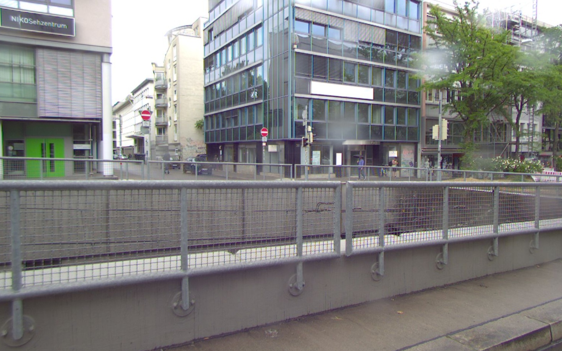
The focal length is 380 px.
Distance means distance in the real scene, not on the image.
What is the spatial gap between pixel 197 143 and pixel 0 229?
46.0m

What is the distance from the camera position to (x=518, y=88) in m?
29.8

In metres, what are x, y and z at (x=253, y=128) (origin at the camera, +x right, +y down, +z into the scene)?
(-2.33, -3.89, 32.05)

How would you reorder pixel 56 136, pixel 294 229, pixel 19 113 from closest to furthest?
1. pixel 294 229
2. pixel 19 113
3. pixel 56 136

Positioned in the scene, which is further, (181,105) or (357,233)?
(181,105)

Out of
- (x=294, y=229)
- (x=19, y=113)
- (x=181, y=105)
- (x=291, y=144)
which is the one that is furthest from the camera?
(x=181, y=105)

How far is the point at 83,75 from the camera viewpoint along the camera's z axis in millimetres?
19887

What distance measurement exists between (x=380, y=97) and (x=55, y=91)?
24175 millimetres

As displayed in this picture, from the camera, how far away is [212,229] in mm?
11358

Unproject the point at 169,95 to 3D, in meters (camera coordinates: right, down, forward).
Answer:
(-16.78, -11.56, 55.88)

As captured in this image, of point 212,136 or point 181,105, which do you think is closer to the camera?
point 212,136

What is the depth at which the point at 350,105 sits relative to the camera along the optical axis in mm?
35759

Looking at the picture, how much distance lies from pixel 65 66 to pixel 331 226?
16.1 metres

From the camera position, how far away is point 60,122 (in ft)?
68.2

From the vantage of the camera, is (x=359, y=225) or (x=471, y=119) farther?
(x=471, y=119)

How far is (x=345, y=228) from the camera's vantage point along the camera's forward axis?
14.2 meters

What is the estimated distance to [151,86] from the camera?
2763 inches

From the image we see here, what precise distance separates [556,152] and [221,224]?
147 feet

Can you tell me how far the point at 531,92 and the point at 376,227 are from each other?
2581 centimetres

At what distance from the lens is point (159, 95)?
187 ft

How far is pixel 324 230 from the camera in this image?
1373 centimetres

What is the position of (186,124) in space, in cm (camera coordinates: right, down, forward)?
(-1341, -688, 5287)

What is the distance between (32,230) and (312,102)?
26.3 metres
